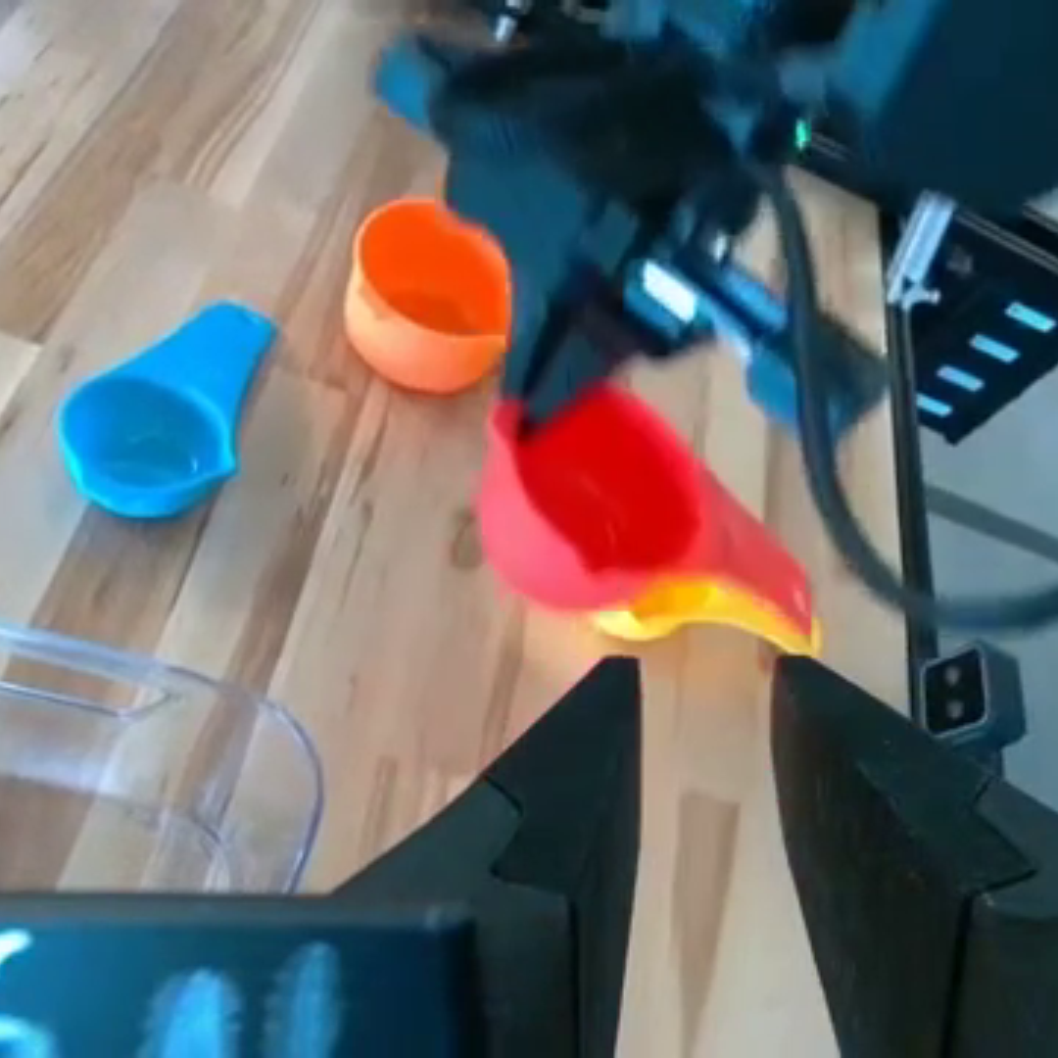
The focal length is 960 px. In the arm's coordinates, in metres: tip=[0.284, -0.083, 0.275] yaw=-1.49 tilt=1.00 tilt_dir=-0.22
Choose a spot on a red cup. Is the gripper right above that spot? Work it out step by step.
Red cup: pixel (612, 515)
Going straight down, the gripper lands at: (313, 1014)
Offset right in the image ~ 0.062 m
Offset up in the image ~ 0.158 m
Image right, in the arm's axes = (cos(yaw), sin(yaw)) = (cos(-1.49), sin(-1.49)) = (0.081, -0.997)
Image up, in the arm's axes = (-sin(yaw), cos(yaw)) = (0.997, 0.081)
Move = offset right * image right + offset up * image up = 0.062 * (0.081, -0.997) + 0.158 * (0.997, 0.081) = (0.163, -0.049) m
Target = tip + move = (0.284, -0.083) + (0.163, -0.049) = (0.447, -0.132) m
Length of the move = sqrt(0.163**2 + (-0.049)**2) = 0.170 m
Lined up (within 0.02 m)? 0.170 >= 0.02, so no
